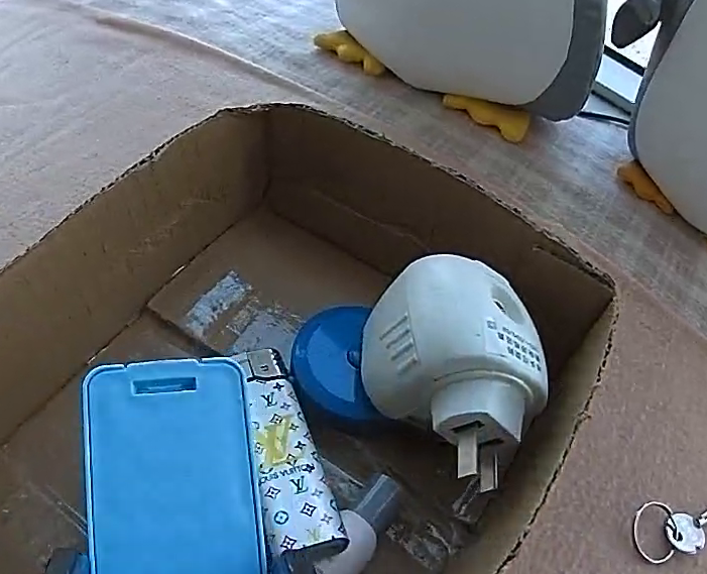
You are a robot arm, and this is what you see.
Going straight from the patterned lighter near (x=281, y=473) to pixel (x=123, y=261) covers 10.2 centimeters.
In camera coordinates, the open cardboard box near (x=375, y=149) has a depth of 24.0 centimeters.
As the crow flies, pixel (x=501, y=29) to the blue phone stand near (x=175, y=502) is 32.2 centimeters.
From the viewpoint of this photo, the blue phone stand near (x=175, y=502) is 11.2 centimeters away.
